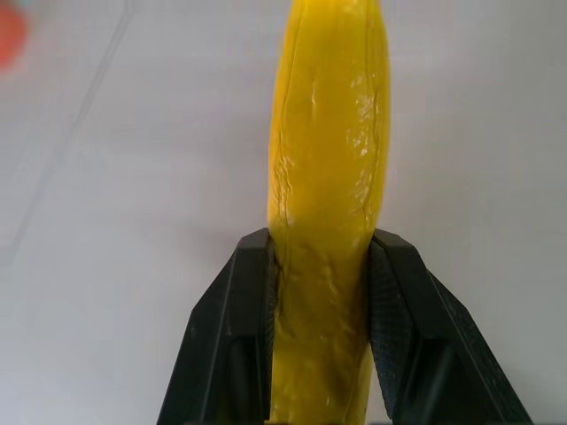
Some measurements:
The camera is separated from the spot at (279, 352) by 0.08 m.
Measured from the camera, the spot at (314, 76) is 0.08 m away.
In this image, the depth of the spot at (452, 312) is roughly 0.06 m.
